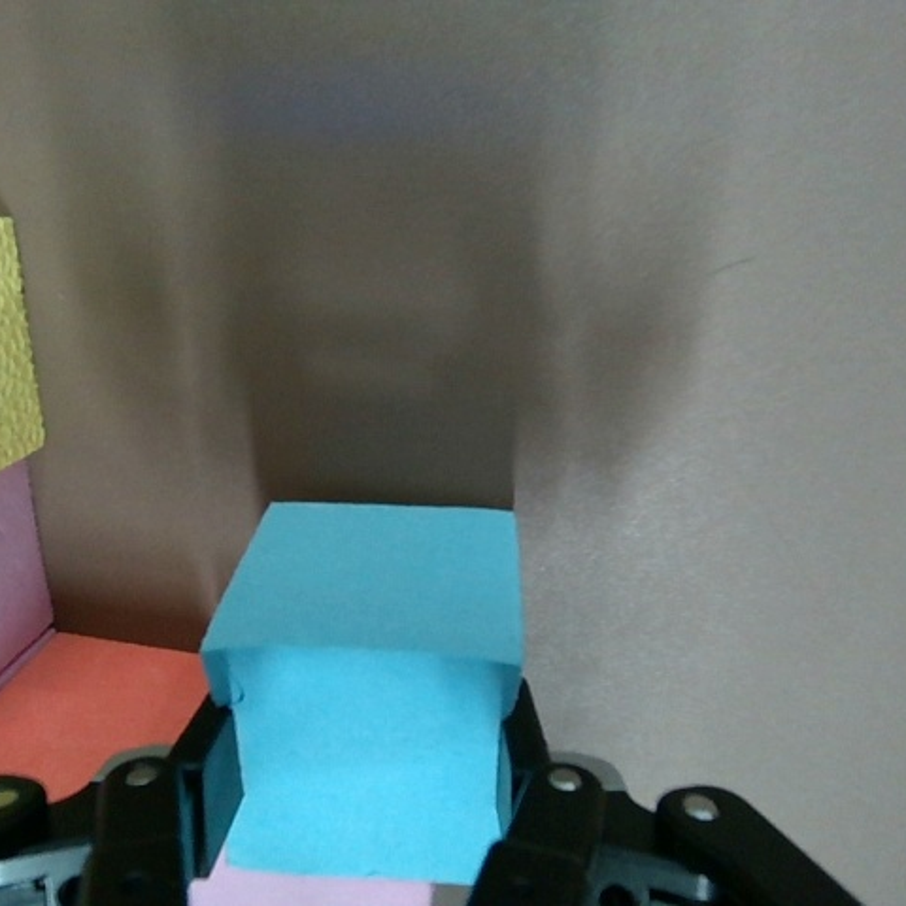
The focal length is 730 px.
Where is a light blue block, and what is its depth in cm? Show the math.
Location: (365, 640)
Edges: (210, 680), (513, 699)
Size in the image = √((513 - 210)² + (699 - 680)²) = 304 px
Physical size ≈ 5.6 cm
Depth = focal length × physical size / size in the image = 730 × 5.6 / 304 = 13.4 cm
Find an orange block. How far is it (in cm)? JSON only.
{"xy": [93, 699], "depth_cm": 19.8}
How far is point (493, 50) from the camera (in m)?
0.15
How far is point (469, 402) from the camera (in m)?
0.17
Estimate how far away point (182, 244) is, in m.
0.17
